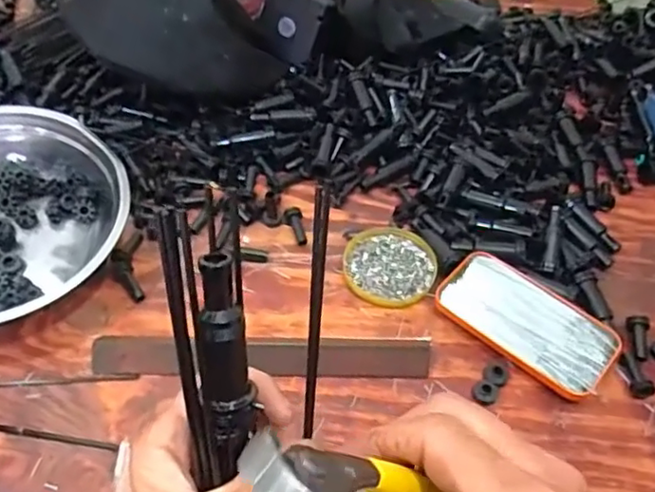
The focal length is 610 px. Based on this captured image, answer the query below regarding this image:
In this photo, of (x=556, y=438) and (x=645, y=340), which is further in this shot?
(x=645, y=340)

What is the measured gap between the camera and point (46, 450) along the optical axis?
442 millimetres

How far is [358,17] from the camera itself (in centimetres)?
67.4

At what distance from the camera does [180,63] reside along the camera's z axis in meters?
0.651

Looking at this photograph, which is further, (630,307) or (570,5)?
(570,5)

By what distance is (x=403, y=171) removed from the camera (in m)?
0.635

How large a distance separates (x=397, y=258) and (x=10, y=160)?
38.6 centimetres

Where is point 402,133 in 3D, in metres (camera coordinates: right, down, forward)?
(0.081, -0.122, 0.654)

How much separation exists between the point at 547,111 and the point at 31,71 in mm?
600

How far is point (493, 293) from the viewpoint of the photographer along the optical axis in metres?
0.533

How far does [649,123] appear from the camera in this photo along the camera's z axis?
2.163 feet

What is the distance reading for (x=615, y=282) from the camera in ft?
1.840

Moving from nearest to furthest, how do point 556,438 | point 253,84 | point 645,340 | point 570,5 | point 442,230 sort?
point 556,438
point 645,340
point 442,230
point 253,84
point 570,5

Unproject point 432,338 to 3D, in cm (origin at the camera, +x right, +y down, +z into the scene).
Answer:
(9.0, 7.9, 51.8)

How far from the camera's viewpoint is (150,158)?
2.060ft

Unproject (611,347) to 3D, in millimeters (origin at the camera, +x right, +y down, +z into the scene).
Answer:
(232, 82, 493)

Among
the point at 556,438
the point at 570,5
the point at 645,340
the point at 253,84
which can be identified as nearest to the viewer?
the point at 556,438

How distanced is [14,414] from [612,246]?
54.0 cm

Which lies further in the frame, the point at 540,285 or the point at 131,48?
the point at 131,48

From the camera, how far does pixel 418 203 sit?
59.6cm

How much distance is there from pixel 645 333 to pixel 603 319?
37mm

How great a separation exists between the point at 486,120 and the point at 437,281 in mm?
238

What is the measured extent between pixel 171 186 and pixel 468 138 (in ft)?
1.052
